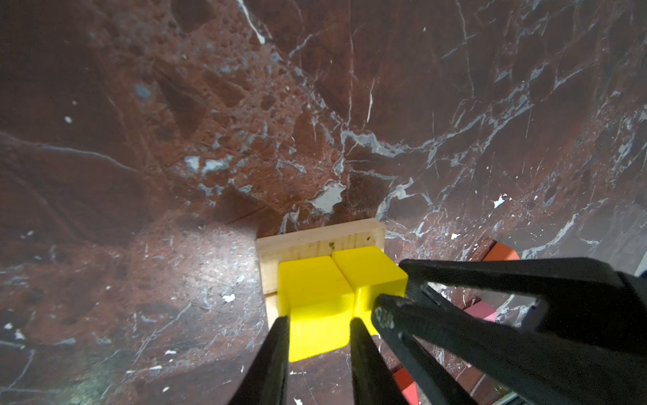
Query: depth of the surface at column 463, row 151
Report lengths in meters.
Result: Around 0.162 m.
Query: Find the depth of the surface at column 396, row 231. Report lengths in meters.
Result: Its depth is about 0.163 m.
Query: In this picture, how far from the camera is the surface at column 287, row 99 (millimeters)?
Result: 110 mm.
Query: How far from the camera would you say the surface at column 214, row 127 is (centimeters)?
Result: Depth: 10.3 cm.
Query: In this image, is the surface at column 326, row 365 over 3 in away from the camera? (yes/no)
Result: Yes
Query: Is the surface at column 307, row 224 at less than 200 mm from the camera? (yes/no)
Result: Yes
